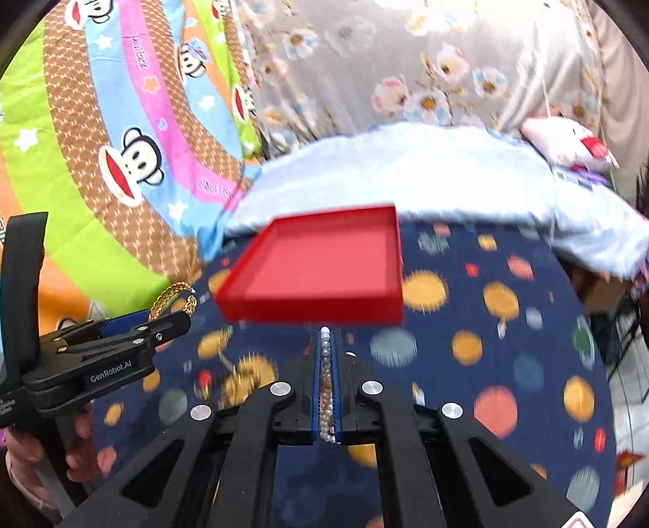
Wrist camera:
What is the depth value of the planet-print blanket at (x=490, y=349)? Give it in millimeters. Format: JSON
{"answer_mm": 220}
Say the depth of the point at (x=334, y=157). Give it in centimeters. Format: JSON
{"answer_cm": 92.3}
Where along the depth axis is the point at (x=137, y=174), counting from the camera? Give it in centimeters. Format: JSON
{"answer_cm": 48.4}
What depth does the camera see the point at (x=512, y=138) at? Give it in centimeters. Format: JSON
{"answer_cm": 81.5}
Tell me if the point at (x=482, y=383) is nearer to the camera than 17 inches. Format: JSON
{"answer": true}
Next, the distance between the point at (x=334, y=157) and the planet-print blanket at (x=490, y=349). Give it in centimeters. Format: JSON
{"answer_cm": 87.2}
